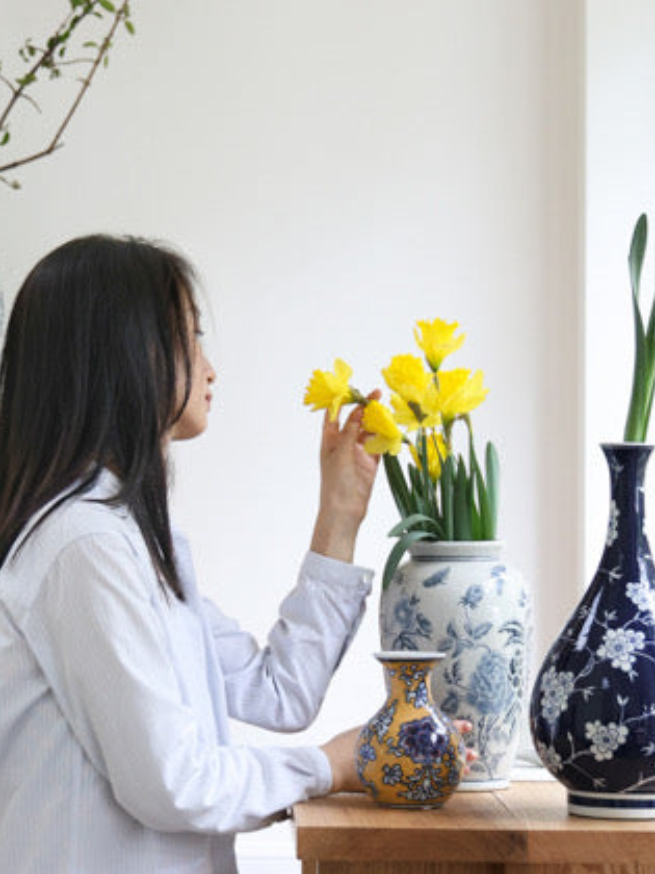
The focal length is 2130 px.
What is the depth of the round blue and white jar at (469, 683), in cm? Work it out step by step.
Opposite edges: (464, 542), (464, 788)
Physical size ≈ 26.8 cm
Size in the image = 788 - 542 = 246 px
Depth = focal length · physical size / size in the image = 2130 · 26.8 / 246 = 232.0 cm
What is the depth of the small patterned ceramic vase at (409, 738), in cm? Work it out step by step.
Opposite edges: (411, 649), (411, 807)
Physical size ≈ 16.3 cm
Size in the image = 807 - 649 = 158 px
Depth = focal length · physical size / size in the image = 2130 · 16.3 / 158 = 219.7 cm
